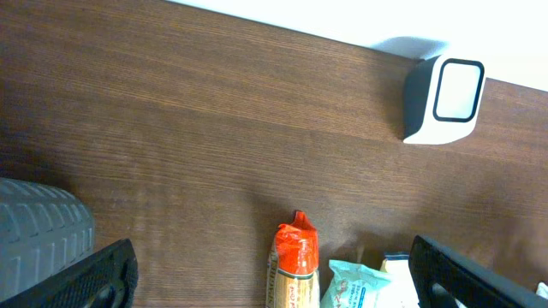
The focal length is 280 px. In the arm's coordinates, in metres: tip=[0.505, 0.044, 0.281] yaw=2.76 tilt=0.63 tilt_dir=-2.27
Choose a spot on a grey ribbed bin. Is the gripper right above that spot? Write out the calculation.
Grey ribbed bin: at (46, 219)
Spot straight below the gripper: (226, 207)
Offset right in the image ≈ -0.155 m
Offset up in the image ≈ -0.003 m
Image right, in the arm's axes = (cos(yaw), sin(yaw)) = (cos(2.76), sin(2.76)) = (-0.928, 0.372)
Image up, in the arm's axes = (-sin(yaw), cos(yaw)) = (-0.372, -0.928)
Move = offset right × image right + offset up × image up = -0.155 × (-0.928, 0.372) + (-0.003) × (-0.372, -0.928) = (0.145, -0.055) m
Goal = tip + move = (0.505, 0.044) + (0.145, -0.055) = (0.650, -0.011) m
Distance to move = √(0.145² + (-0.055)²) = 0.155 m
Lined up (within 0.02 m)? 0.155 ≥ 0.02, so no
